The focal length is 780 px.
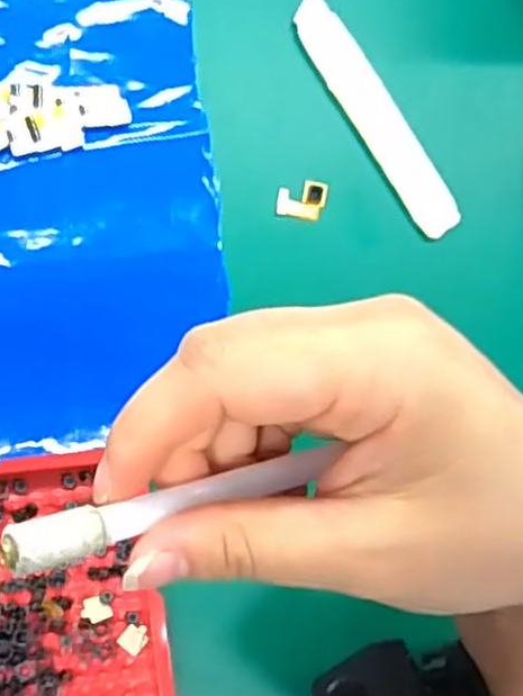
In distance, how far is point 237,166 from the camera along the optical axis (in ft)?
0.99

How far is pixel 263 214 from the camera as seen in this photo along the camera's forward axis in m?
0.30

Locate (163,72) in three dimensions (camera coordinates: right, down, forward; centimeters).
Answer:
(-3.8, -10.1, 30.4)

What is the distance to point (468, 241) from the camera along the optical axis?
323mm

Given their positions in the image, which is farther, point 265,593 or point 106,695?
point 265,593

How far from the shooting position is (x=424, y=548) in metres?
0.16

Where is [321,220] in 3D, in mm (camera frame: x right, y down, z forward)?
(20, -46, 309)

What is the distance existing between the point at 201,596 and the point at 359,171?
17.1 centimetres

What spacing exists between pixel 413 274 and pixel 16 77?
0.537 feet

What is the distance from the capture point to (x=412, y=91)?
332mm

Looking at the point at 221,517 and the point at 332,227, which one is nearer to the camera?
the point at 221,517

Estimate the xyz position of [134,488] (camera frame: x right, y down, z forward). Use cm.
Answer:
(-2.8, 3.1, 16.4)

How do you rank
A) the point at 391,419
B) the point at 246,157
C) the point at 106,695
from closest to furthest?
the point at 391,419 < the point at 106,695 < the point at 246,157

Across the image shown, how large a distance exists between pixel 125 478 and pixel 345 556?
0.05 metres

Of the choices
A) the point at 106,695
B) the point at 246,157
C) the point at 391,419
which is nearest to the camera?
the point at 391,419

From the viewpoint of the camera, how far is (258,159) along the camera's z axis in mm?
306

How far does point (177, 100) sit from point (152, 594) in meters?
0.18

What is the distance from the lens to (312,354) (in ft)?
0.52

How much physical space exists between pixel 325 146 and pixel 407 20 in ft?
0.21

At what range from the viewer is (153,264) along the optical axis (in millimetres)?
287

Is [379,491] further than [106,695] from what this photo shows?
No

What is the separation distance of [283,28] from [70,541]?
235 mm

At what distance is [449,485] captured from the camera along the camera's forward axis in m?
0.16
